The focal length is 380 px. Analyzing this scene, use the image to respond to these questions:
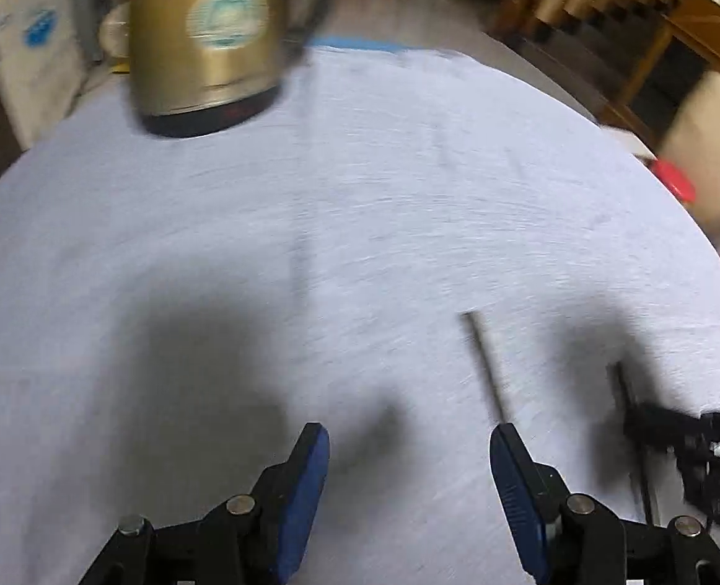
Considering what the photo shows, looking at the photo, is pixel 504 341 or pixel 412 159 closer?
pixel 504 341

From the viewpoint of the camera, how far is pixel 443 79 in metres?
0.383

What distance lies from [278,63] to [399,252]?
0.209m

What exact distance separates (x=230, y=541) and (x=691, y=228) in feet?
1.666

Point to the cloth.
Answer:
[344,188]

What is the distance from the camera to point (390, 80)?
1.188 feet

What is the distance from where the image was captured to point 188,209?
235 millimetres

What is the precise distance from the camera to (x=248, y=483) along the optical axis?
0.495 ft

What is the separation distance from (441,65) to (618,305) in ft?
1.155

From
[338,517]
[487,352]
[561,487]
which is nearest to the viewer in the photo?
[561,487]

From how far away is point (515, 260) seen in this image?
0.239 m

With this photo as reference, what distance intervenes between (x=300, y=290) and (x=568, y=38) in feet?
10.028

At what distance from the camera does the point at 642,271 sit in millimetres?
258

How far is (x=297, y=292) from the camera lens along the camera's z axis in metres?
0.208

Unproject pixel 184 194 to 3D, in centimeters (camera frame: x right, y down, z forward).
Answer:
(-12.4, -7.0, 24.2)

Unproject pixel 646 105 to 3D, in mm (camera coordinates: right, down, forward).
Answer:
(1570, -1146, 1523)

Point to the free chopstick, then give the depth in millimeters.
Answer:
(487, 368), 194 millimeters

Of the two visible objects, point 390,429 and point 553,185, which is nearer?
point 390,429

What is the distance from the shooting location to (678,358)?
21.4 cm
